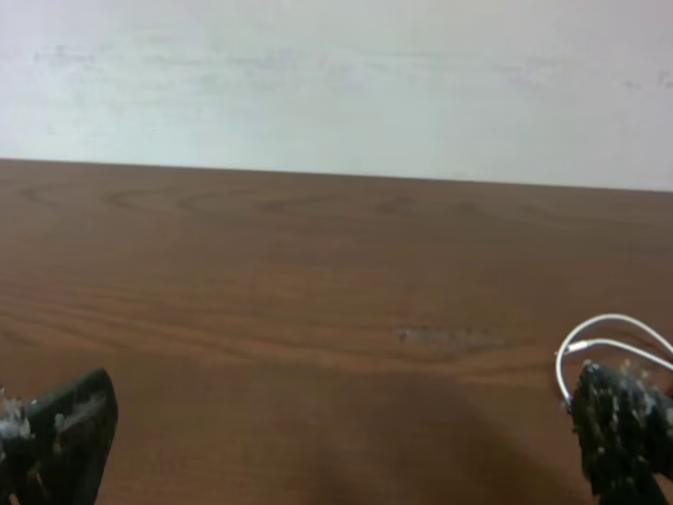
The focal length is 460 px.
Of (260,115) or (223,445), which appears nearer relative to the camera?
(223,445)

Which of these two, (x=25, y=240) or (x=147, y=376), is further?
(x=25, y=240)

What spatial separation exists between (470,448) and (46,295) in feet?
1.183

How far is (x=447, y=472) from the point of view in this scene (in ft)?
0.852

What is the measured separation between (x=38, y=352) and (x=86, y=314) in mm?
46

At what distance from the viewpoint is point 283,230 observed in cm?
48.6

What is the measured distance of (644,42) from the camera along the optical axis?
493mm

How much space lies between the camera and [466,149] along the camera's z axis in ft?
1.892

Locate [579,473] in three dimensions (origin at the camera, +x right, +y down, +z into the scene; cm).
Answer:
(13.9, 12.6, 25.9)

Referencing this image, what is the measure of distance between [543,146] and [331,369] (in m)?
0.414

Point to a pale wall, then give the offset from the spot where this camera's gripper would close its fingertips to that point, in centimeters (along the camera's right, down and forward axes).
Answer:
[340, 70], offset (0.5, -25.2, 44.9)

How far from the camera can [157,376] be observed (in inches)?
12.46

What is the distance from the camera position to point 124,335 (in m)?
0.350

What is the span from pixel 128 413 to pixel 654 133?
623 millimetres

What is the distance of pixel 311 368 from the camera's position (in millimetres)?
324

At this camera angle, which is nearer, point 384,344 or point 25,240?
point 384,344

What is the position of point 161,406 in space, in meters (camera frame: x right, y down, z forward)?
(-0.114, 0.100, 0.296)

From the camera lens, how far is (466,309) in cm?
37.8
